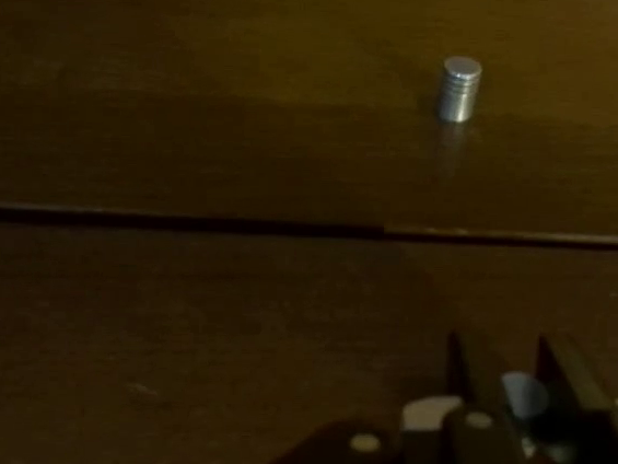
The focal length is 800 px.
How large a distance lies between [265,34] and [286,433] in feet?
0.558

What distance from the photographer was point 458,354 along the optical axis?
6.22 inches

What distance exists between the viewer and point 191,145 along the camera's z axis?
0.231m

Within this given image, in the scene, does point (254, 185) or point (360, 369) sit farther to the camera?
point (254, 185)

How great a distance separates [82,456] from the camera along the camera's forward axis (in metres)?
0.148

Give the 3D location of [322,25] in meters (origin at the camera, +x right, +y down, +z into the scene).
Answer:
(0.005, -0.073, 0.292)

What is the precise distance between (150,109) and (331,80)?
5.9 cm

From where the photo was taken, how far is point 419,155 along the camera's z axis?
0.231 m

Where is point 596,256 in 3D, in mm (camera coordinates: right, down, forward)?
(73, 6, 199)

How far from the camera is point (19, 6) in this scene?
291 mm

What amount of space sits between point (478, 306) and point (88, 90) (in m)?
0.138

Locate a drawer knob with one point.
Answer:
[526, 395]

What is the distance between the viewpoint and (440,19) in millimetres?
302

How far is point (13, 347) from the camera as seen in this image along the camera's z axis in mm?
169

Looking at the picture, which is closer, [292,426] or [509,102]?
[292,426]

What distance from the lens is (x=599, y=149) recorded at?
0.239 meters

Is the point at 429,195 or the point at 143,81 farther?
the point at 143,81

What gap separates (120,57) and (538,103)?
13.5 centimetres
